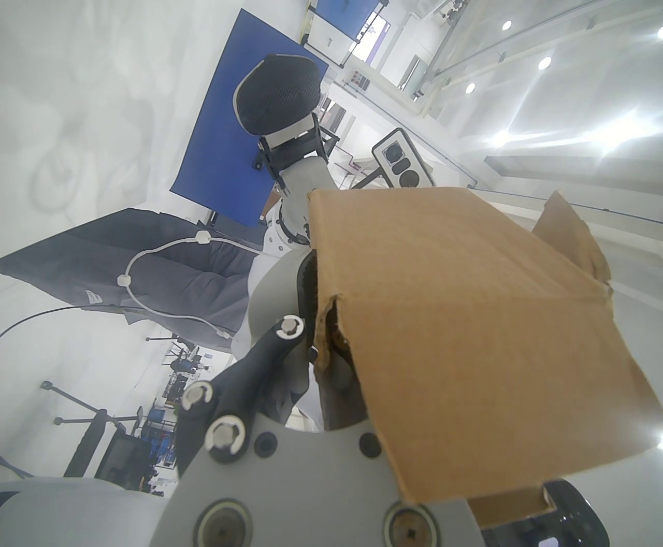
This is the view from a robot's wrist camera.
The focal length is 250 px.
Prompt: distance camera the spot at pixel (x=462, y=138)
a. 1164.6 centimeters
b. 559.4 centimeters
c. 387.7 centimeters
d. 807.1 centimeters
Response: b.

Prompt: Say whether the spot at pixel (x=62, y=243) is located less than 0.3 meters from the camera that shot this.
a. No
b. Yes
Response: a.

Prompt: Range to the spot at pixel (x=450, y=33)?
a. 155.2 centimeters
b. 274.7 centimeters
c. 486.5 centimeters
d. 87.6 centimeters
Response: c.

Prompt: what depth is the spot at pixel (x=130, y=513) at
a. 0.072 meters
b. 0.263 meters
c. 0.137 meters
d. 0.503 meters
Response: b.

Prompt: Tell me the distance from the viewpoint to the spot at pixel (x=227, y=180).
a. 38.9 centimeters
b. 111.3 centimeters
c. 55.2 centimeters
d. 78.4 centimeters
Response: c.

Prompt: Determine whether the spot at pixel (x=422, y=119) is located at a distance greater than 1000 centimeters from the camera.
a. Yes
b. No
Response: b.

